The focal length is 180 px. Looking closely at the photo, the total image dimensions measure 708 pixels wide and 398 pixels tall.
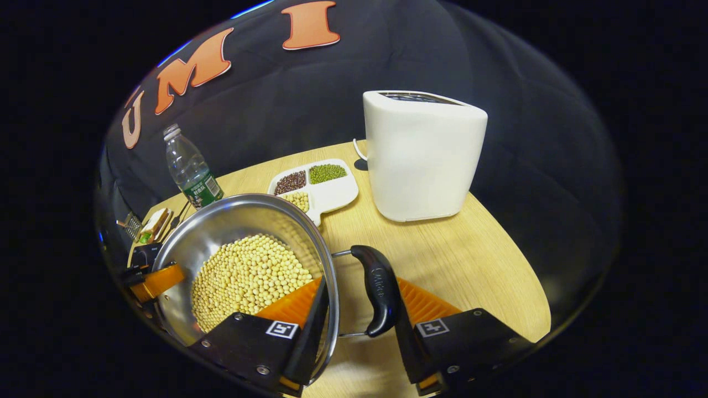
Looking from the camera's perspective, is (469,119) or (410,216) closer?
(469,119)

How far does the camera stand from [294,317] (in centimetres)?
7.8

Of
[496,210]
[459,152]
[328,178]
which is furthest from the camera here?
[496,210]

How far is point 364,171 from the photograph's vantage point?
1.013 feet

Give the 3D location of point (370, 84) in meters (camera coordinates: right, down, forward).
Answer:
(0.046, -0.384, 0.395)

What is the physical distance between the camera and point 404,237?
0.19 meters

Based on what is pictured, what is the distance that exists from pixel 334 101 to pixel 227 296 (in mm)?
528

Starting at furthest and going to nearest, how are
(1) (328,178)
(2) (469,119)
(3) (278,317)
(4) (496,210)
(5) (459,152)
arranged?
(4) (496,210)
(1) (328,178)
(5) (459,152)
(2) (469,119)
(3) (278,317)

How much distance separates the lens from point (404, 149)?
0.14 metres

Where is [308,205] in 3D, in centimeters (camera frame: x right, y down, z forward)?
(-6.3, 0.4, 23.5)

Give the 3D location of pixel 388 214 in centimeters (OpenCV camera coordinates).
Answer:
(3.9, 1.4, 20.0)

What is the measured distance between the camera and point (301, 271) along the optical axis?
159 mm

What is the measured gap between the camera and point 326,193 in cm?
25.5

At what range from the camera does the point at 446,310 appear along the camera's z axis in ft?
0.25

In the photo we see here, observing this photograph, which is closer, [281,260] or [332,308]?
[332,308]

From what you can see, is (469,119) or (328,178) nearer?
(469,119)

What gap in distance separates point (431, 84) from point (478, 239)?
21.11 inches

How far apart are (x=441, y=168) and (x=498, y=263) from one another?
143 millimetres

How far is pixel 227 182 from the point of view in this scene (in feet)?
1.16

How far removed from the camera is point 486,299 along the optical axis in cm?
11.4

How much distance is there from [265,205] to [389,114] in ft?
0.51

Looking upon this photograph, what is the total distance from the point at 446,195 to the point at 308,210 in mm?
172
